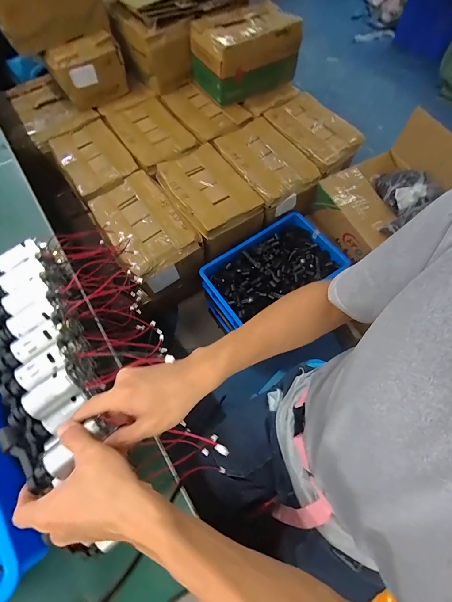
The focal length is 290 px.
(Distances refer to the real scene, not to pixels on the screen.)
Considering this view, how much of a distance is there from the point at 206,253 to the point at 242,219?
0.167 metres

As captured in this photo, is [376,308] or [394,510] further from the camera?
[376,308]

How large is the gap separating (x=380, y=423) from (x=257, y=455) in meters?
0.339

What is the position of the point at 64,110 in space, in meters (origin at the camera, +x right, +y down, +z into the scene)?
(-0.639, -0.756, 1.165)

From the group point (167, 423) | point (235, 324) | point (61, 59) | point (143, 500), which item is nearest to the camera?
point (143, 500)

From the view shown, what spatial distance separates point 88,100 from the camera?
112.6 cm

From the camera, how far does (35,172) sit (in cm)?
113.0

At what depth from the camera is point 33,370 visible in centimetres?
35.3

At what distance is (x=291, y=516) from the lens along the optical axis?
0.510 metres

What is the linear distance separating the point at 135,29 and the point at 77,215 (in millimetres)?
694

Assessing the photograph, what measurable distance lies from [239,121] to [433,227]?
1.160 metres

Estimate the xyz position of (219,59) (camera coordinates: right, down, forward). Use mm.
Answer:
(-22, -791, 962)

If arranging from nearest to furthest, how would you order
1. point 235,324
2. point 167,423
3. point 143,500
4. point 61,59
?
point 143,500 < point 167,423 < point 235,324 < point 61,59

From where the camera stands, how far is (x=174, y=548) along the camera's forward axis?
0.225 m

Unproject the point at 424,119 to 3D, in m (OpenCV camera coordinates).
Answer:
(0.556, -0.510, 0.824)

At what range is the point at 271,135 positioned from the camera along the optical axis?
1.046 m

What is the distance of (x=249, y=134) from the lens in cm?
106.6

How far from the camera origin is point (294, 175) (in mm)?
1005

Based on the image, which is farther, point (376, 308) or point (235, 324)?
point (235, 324)

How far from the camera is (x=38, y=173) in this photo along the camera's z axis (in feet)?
3.724

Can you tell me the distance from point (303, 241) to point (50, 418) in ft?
2.864

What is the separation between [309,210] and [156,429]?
98.6 centimetres

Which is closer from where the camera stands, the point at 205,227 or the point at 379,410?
the point at 379,410
